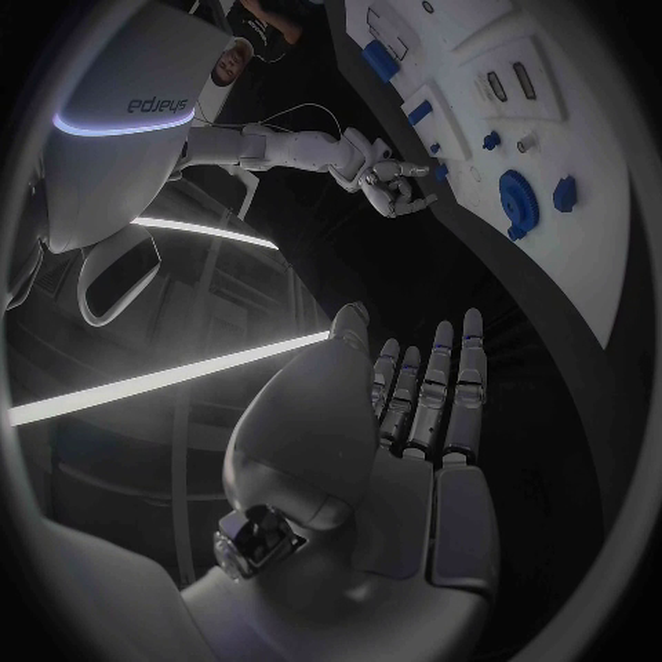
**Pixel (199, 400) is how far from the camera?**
76.5 in

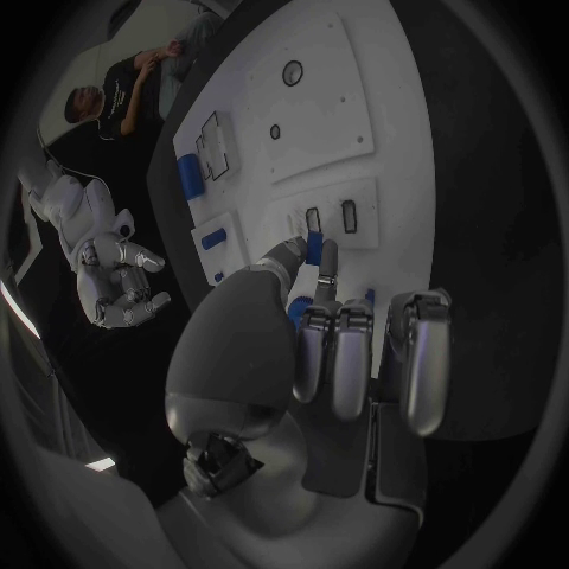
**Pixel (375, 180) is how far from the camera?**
4.3 in

